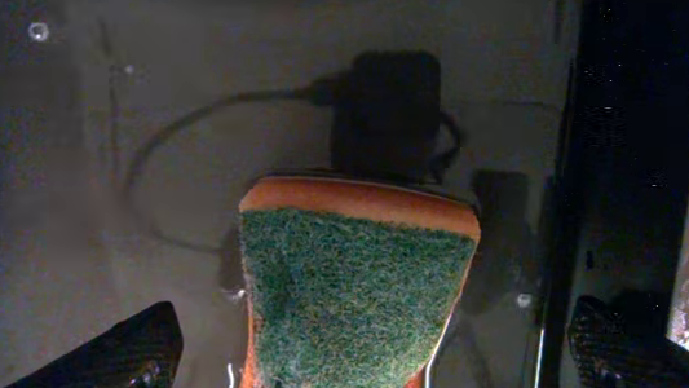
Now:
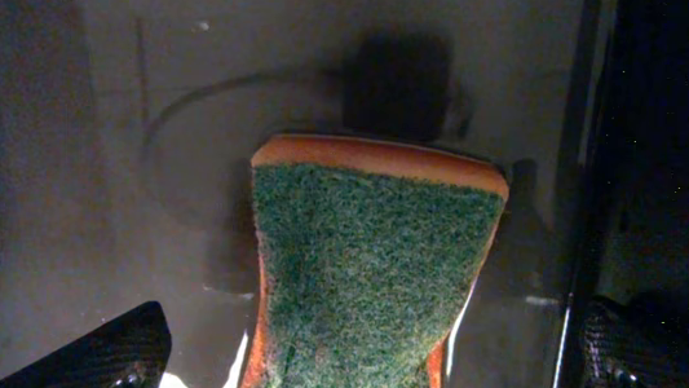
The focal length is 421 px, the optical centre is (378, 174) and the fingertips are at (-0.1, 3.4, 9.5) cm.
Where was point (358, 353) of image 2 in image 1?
out of view
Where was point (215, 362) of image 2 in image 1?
out of view
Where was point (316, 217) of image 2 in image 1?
[299, 259]
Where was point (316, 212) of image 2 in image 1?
[299, 254]
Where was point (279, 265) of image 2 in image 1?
[266, 305]
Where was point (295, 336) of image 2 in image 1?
[281, 371]
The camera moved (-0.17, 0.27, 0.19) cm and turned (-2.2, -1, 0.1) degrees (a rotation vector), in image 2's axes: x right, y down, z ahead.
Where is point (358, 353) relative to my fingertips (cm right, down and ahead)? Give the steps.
Match in image 1: out of view, so can't triangulate
Depth ≈ 9.5 cm
Right of the camera = (x − centre x) × depth / focal length = (358 − 378) × 9.5 / 421 = -0.5 cm
Down from the camera = (y − centre y) × depth / focal length = (353 − 174) × 9.5 / 421 = 4.0 cm
Offset = (right, down, depth) − fingertips = (-0.5, 4.0, 9.5) − (-0.1, 3.4, 9.5) = (-0.4, 0.6, 0.0) cm
Between the fingers? yes
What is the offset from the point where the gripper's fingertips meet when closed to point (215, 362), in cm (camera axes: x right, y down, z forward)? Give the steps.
Match in image 1: out of view, so can't triangulate
Depth ≈ 12.3 cm
Right of the camera = (x − centre x) × depth / focal length = (215 − 378) × 12.3 / 421 = -4.8 cm
Down from the camera = (y − centre y) × depth / focal length = (362 − 174) × 12.3 / 421 = 5.5 cm
Offset = (right, down, depth) − fingertips = (-4.8, 5.5, 12.3) − (-0.1, 3.4, 9.5) = (-4.7, 2.1, 2.8) cm
Between the fingers? no
